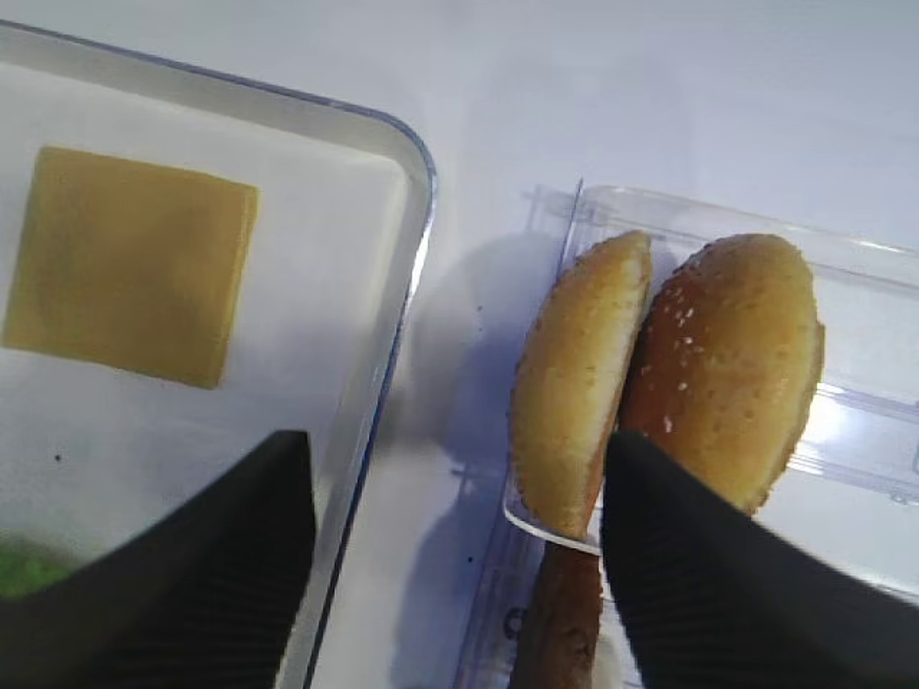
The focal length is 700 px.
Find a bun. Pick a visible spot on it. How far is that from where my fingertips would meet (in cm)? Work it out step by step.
Where the fingertips would meet: at (460, 466), depth ≈ 12.2 cm
Bun: at (579, 345), depth ≈ 18.1 cm
Forward = object depth - fingertip depth = 18.1 - 12.2 = 5.9 cm
Right of the fingertips ≈ 3.0 cm
Down from the fingertips ≈ -1.9 cm
Total distance = √(forward² + right² + down²) = √(5.9² + 3.0² + (-1.9)²) = 6.9 cm
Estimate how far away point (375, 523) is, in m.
0.28
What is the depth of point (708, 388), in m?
0.18
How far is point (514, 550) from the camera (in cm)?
27.7
